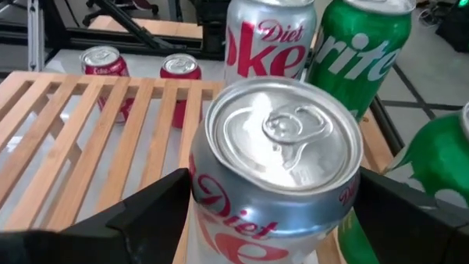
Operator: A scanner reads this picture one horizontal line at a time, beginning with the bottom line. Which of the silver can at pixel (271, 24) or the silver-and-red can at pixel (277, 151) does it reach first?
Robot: the silver-and-red can
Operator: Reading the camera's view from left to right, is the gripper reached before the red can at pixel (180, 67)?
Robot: no
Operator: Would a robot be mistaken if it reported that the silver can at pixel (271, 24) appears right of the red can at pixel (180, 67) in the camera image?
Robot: no
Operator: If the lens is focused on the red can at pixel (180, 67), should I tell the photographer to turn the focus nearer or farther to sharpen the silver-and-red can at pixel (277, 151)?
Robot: nearer
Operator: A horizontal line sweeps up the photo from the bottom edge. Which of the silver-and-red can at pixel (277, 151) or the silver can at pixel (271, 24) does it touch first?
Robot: the silver-and-red can
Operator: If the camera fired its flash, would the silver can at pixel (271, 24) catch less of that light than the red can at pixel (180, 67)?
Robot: no
